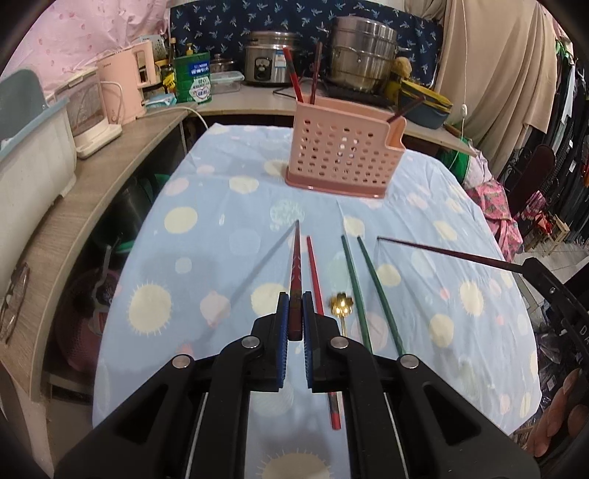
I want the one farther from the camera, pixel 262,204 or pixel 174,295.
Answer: pixel 262,204
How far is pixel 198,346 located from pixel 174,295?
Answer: 0.069 m
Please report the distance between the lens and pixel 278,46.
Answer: 0.653 m
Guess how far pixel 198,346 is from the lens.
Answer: 0.201 m
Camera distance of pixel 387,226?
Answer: 0.341 m
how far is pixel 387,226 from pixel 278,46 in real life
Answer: 0.830 m
